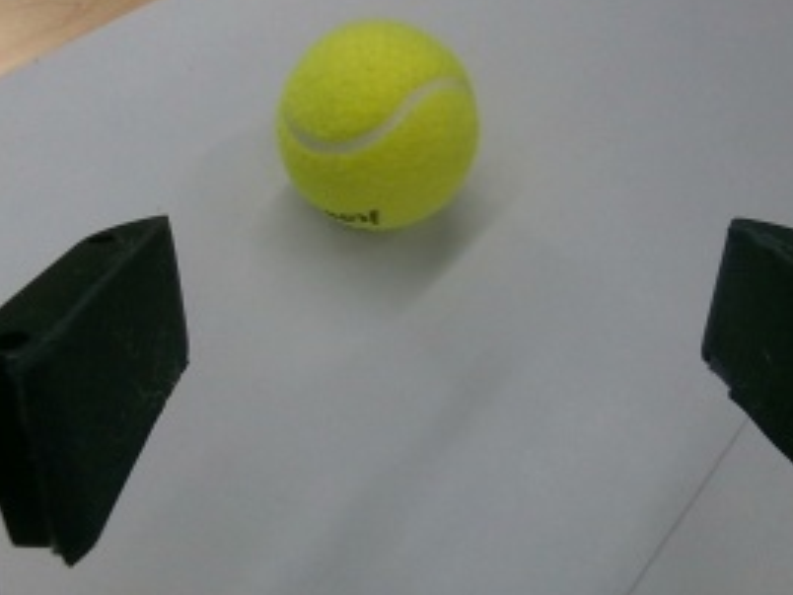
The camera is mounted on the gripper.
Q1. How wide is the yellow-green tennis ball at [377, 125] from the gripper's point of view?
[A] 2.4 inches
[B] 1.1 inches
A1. A

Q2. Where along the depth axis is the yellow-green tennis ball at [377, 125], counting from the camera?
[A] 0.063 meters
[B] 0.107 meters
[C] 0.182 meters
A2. C

